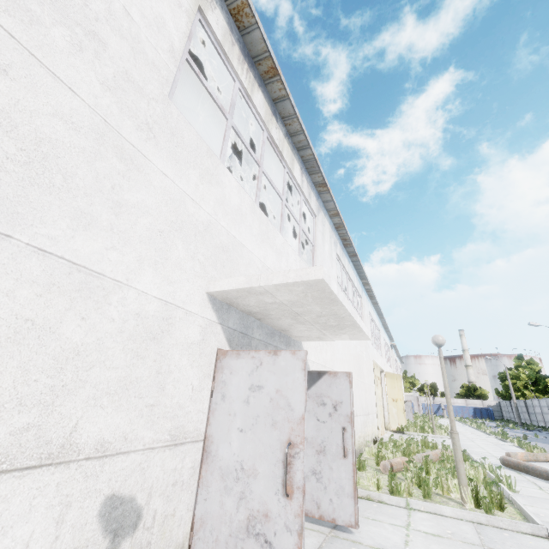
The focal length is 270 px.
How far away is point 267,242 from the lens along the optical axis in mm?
5148

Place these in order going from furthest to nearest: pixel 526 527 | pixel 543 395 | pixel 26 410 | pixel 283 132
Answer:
1. pixel 543 395
2. pixel 283 132
3. pixel 526 527
4. pixel 26 410

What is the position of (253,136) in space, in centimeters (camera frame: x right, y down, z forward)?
(-56, -369, 735)

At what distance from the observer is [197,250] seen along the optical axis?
3.36 metres

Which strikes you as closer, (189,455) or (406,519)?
(189,455)

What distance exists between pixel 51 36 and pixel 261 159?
12.2 ft

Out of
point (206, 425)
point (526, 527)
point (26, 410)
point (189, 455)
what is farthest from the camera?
point (526, 527)

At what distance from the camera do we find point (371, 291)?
1664cm

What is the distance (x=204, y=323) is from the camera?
3.31 meters

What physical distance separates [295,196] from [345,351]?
5758 mm

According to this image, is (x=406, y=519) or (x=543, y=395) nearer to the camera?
(x=406, y=519)

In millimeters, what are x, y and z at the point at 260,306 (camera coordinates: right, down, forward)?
(-195, 443, 3783)

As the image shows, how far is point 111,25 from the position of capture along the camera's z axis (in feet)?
8.66

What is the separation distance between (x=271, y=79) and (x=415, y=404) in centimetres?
7307

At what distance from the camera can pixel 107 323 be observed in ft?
7.39

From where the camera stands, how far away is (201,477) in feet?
9.62

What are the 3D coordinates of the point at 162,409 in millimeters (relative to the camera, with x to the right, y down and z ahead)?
(-1071, 1293, 2627)

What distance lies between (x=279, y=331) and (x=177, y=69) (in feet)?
14.0

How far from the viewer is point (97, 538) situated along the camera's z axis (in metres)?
1.99

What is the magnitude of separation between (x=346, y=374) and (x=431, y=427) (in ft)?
67.3

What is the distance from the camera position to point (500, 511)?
5406 millimetres

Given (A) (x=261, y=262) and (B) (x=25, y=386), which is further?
(A) (x=261, y=262)

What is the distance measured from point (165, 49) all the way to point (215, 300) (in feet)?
10.1
